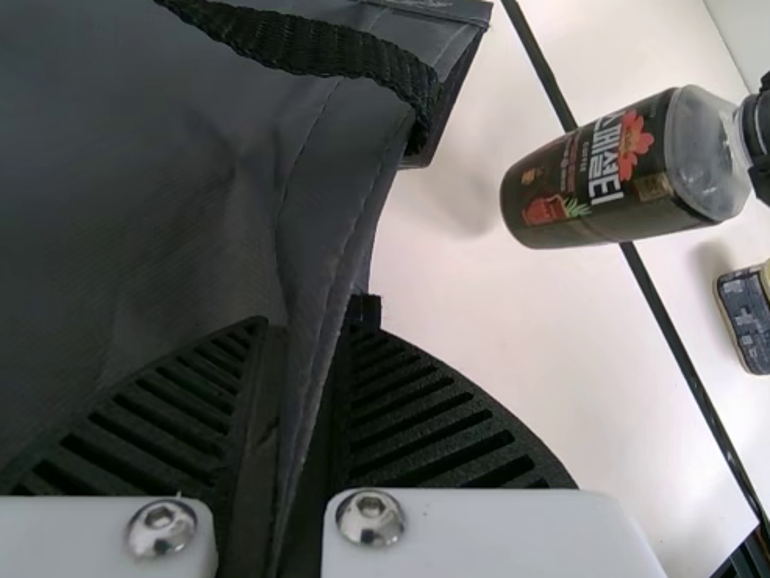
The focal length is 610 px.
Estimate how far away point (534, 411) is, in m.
0.422
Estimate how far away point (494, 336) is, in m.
0.421
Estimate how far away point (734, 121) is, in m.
0.284
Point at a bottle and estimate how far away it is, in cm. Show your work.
Position in the image: (658, 167)
Endpoints: (649, 99), (675, 230)
Size in pixels = √((675 - 649)² + (230 - 99)²) = 134 px
True size ≈ 6.4 cm
Depth = focal length × true size / size in pixels = 610 × 6.4 / 134 = 29.1 cm
